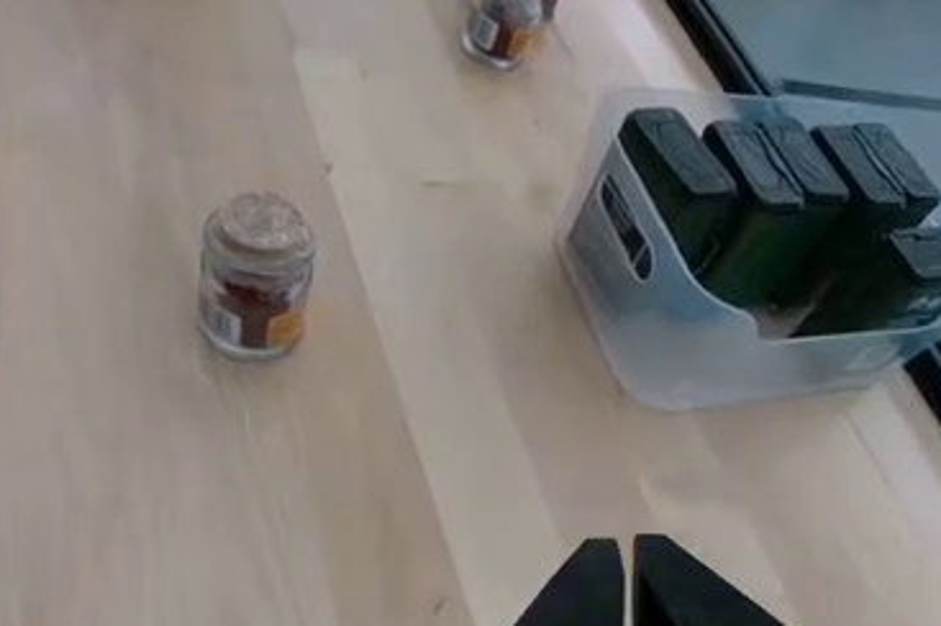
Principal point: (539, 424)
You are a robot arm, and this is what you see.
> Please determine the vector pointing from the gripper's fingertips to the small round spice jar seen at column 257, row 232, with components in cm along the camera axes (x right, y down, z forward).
(-11.3, -8.7, 18.7)
